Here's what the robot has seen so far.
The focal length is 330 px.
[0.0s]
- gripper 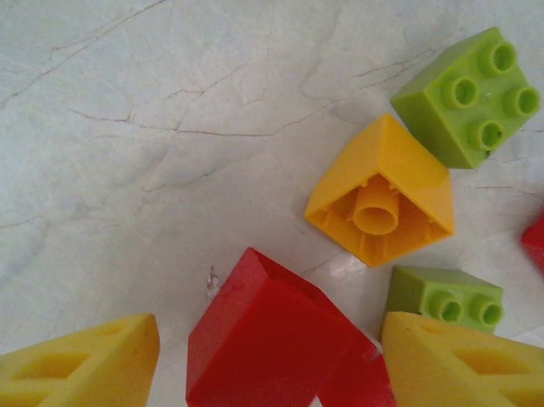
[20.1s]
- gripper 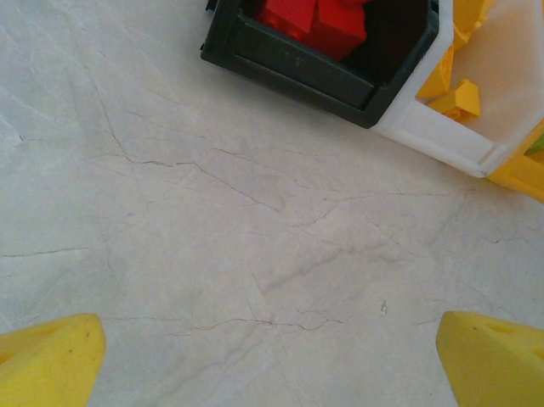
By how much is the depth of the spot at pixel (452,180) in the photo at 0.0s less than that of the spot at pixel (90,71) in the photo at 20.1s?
4.9 centimetres
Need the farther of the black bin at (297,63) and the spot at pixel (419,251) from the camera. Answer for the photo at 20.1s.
the spot at pixel (419,251)
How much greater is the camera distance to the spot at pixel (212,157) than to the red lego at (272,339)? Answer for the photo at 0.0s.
about 2.2 centimetres
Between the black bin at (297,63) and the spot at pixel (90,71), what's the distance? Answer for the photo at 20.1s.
about 11.3 centimetres
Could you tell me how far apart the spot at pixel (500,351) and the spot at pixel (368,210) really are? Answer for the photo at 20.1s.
about 18.1 centimetres
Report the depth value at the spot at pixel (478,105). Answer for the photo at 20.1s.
about 27.9 centimetres
